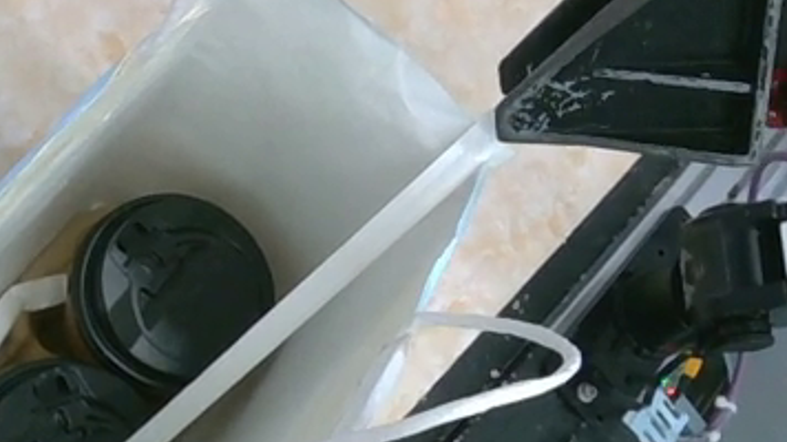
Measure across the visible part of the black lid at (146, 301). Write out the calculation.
True span ≈ 8.4 cm
Edge pixels: (96, 349), (235, 219)
Apparent span = √((235 − 96)² + (349 − 219)²) = 190 px
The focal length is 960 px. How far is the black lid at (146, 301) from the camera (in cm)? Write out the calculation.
Distance = focal length × true span ÷ apparent span = 960 × 8.4 ÷ 190 = 42.4 cm
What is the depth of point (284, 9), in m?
0.317
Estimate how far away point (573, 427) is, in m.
0.653
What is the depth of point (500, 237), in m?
0.664
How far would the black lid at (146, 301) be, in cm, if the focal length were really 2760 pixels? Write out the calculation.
Distance = focal length × true span ÷ apparent span = 2760 × 8.4 ÷ 190 = 122.0 cm
